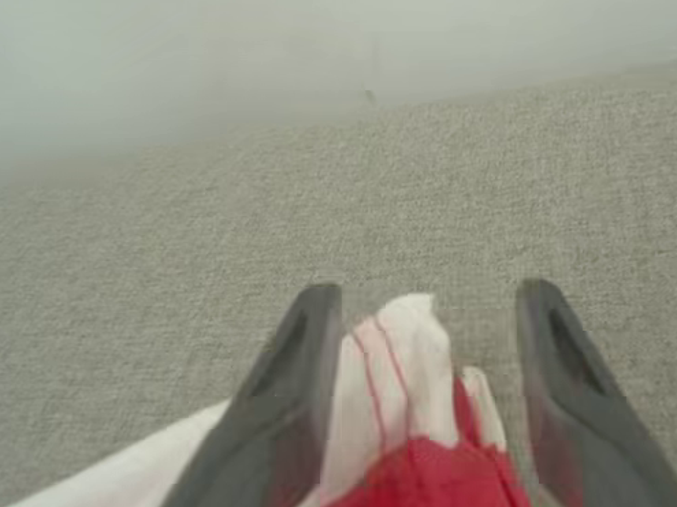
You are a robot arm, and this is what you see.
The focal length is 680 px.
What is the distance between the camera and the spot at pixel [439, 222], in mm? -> about 190 mm
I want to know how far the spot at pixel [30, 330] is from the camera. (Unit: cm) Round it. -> about 23 cm
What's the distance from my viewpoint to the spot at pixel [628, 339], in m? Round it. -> about 0.14 m
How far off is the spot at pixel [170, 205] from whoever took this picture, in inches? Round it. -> about 10 in
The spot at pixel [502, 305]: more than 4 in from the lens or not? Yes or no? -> yes
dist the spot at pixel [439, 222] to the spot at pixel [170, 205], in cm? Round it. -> about 11 cm
